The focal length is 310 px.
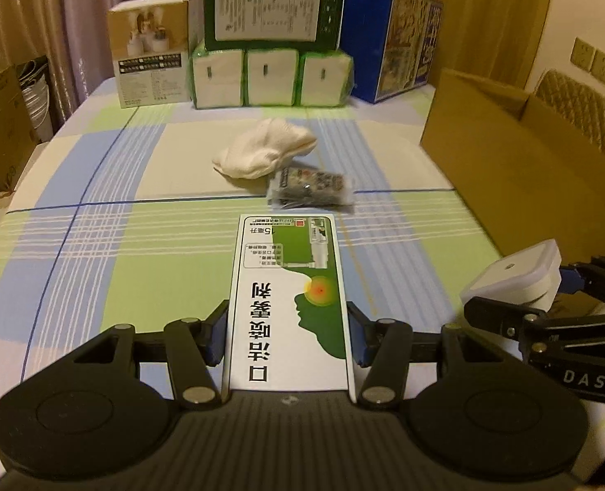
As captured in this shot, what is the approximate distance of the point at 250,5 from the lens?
1.068 ft

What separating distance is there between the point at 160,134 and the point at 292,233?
1.073 ft

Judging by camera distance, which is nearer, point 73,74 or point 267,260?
point 267,260

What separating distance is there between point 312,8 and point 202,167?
280 millimetres

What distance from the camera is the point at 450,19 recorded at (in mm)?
551

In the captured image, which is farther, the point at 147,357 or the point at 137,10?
the point at 137,10

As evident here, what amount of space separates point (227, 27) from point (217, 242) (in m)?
0.315

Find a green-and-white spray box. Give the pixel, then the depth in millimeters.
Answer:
(287, 297), 134 millimeters

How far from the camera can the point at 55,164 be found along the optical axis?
12.53 inches

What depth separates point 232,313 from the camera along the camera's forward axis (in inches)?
4.97

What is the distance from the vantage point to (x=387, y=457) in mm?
45

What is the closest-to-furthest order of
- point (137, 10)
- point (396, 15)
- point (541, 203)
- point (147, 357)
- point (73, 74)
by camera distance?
point (147, 357)
point (541, 203)
point (137, 10)
point (396, 15)
point (73, 74)

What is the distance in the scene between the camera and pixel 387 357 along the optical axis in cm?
7.9

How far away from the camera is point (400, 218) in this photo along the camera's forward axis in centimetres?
31.4

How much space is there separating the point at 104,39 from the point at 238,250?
4.970 feet

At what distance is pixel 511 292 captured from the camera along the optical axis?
5.47 inches

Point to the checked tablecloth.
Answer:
[92, 227]

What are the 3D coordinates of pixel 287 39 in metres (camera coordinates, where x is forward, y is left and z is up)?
(0.377, 0.019, 0.301)

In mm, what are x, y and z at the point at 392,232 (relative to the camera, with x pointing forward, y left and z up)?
(299, -90, 13)
